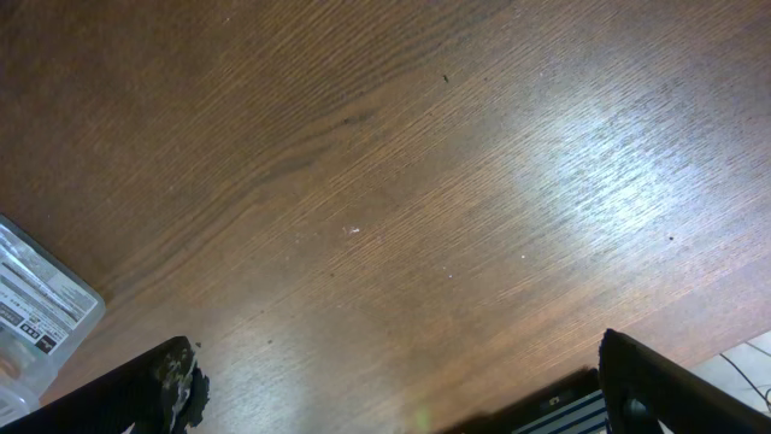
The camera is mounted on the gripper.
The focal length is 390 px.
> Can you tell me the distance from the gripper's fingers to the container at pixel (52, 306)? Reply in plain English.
Around 11.2 inches, I'd say.
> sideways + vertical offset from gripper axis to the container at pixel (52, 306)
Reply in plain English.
Go 9.0 inches left and 3.8 inches down.
